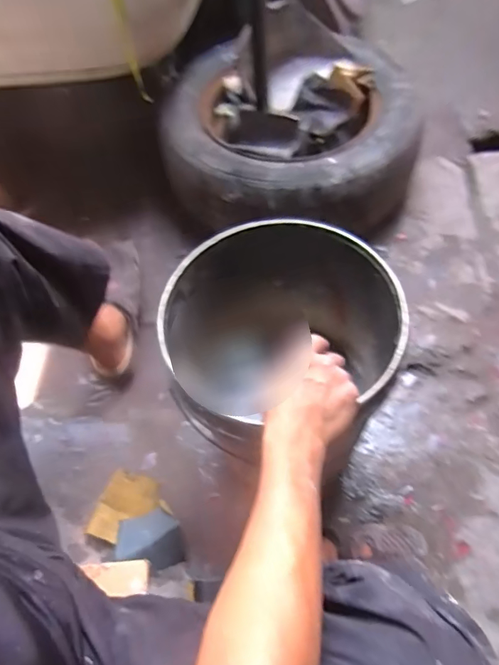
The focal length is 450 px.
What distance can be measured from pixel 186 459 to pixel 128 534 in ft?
0.539

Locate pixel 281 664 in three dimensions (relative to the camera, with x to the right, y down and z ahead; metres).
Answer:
(0.020, 0.207, 0.242)

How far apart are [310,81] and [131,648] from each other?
3.448 feet

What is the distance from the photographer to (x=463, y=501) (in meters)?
0.729

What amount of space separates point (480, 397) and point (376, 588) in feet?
2.028

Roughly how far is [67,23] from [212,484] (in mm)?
824

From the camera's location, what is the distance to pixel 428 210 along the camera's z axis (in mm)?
1115

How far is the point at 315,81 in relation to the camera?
102.6 cm

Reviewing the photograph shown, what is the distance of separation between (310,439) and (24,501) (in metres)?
0.340

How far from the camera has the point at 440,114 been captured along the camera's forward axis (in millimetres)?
1339

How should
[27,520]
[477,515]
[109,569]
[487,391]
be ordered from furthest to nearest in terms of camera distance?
1. [487,391]
2. [477,515]
3. [109,569]
4. [27,520]

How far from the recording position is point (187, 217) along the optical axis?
1111 millimetres

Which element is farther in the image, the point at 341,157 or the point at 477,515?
the point at 341,157

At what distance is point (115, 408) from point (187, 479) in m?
0.221

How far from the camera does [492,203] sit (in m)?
1.084

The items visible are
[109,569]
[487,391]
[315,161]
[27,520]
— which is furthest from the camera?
[315,161]

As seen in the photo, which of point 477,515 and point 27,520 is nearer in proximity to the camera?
point 27,520

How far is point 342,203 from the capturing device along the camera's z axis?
944mm

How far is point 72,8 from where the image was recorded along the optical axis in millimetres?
836

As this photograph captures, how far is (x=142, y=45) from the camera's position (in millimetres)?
932

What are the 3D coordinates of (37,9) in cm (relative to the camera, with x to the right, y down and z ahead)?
(-33.2, -49.0, 81.5)

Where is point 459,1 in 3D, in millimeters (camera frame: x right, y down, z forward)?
(683, -1020, 1595)

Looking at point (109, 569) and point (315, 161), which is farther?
point (315, 161)
